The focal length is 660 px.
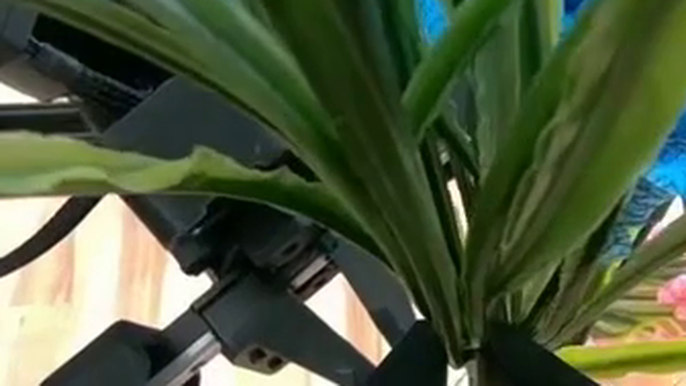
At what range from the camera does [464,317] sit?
0.10m

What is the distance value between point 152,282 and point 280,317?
0.813ft

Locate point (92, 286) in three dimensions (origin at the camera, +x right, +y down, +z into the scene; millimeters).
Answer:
(-155, 60, 429)

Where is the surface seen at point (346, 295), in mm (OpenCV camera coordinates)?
(3, 65, 420)

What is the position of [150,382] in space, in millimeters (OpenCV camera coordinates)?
(-58, 58, 205)

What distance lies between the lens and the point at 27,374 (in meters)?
0.37

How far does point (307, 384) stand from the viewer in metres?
0.36

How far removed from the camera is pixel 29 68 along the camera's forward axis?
200mm

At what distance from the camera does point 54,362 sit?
0.38m

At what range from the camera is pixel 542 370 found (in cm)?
8.1

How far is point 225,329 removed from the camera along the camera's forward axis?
205 mm

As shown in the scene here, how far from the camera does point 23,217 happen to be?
1.604 ft

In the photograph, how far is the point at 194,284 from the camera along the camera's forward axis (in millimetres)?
429
